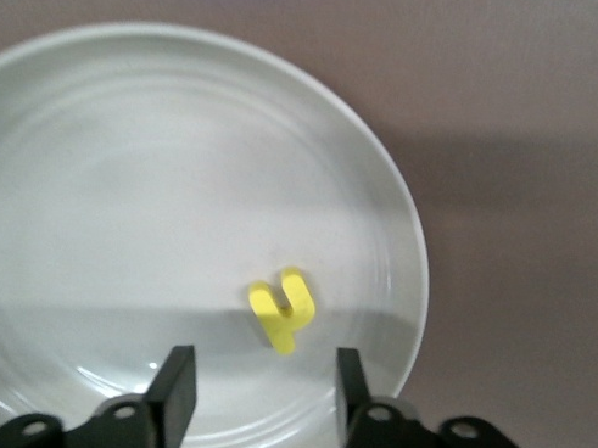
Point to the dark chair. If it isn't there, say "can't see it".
can't see it
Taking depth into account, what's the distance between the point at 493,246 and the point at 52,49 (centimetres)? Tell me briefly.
~18.2 centimeters
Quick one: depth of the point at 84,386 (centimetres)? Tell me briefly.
Roughly 20.6 centimeters.
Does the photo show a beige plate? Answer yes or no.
yes
